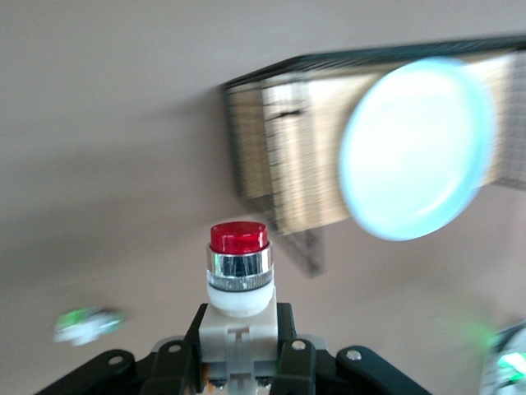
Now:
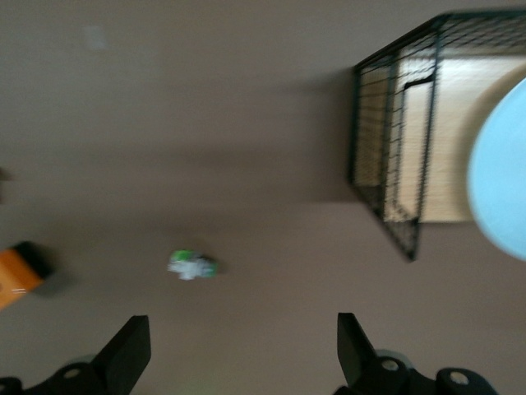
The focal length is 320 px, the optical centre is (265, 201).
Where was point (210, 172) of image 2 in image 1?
[86, 218]
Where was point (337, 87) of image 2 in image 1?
[208, 107]
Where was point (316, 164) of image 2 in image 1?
[203, 185]
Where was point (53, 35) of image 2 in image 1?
out of view
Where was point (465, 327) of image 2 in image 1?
[362, 297]
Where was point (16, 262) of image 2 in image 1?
out of view
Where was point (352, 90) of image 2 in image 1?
[223, 107]
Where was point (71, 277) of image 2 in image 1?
out of view
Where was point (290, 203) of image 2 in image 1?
[185, 230]
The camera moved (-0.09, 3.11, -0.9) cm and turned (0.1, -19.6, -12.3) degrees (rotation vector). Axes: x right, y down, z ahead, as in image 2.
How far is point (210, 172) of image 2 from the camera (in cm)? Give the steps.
In image 1: (86, 218)
Lens distortion: small
With the camera's turn undone = (86, 218) rotated by (-0.1, 19.6, 12.3) degrees = (210, 193)
Disparity in y = 193 - 172 = 21 px
Pixels from centre = 193 - 201 = -8 px
Depth = (focal length * move down - pixels from centre * move ahead) / disparity = (320 * 3.11 - (-8) * (-0.9)) / 21 = (995.2 - 7.2) / 21 = 988 / 21 = 47.0 cm
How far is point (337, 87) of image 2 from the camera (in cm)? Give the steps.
In image 1: (208, 107)
Lens distortion: small
With the camera's turn undone = (208, 107) rotated by (-0.1, 19.6, 12.3) degrees = (339, 109)
Disparity in y = 109 - 87 = 22 px
Pixels from centre = 109 - 201 = -92 px
Depth = (focal length * move down - pixels from centre * move ahead) / disparity = (320 * 3.11 - (-92) * (-0.9)) / 22 = (995.2 - 82.8) / 22 = 912.4 / 22 = 41.5 cm
